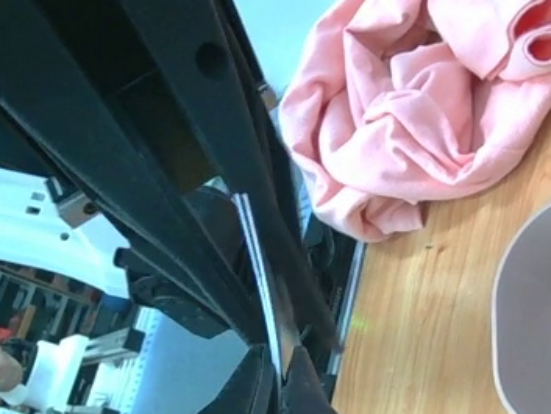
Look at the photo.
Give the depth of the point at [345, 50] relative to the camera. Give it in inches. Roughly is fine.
Somewhere near 20 in.

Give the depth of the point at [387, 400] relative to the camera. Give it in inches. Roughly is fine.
Somewhere near 15 in.

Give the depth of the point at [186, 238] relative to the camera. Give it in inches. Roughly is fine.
Somewhere near 7 in.

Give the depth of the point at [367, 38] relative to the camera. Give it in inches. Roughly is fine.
Somewhere near 20 in.

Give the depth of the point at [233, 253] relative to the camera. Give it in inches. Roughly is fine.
Somewhere near 7 in.

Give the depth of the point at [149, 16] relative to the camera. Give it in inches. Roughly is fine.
Somewhere near 6 in.

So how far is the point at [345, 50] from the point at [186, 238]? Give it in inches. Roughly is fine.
roughly 15 in

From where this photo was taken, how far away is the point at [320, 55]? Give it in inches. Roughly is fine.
20 in or so.

